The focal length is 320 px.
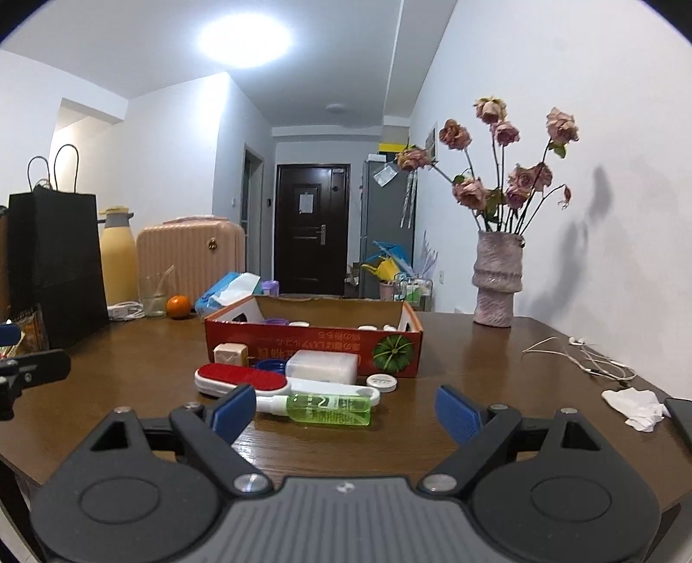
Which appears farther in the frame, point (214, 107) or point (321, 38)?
point (214, 107)

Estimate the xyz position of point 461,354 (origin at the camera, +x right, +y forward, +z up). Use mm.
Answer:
(211, 566, -78)

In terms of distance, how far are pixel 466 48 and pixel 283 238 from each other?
416.6 cm

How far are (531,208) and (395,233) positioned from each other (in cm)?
246.0

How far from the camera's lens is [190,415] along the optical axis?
8.1 cm

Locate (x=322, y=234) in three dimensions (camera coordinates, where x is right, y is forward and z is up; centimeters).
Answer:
(-39.1, 504.1, 125.2)

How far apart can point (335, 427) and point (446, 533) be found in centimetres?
30.3

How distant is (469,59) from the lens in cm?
128.0

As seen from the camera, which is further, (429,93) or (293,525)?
(429,93)

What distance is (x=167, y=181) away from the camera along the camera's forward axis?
8.894 ft

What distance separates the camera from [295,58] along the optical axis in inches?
92.53

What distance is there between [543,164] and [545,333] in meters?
0.42

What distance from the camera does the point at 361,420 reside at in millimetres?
325

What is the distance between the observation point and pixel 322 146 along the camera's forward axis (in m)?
4.70

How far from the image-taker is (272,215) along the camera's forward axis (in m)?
4.92

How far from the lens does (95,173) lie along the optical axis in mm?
2660

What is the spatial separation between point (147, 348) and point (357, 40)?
289.3 centimetres

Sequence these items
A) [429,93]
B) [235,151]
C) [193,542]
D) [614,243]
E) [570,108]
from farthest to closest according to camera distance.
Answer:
[235,151]
[429,93]
[570,108]
[614,243]
[193,542]

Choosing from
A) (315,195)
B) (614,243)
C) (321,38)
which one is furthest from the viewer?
(315,195)

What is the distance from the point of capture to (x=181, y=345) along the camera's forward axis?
0.55 m

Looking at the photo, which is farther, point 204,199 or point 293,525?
point 204,199

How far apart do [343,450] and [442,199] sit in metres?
2.17

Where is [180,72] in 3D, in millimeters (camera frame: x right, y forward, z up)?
(-1715, 2265, 2463)
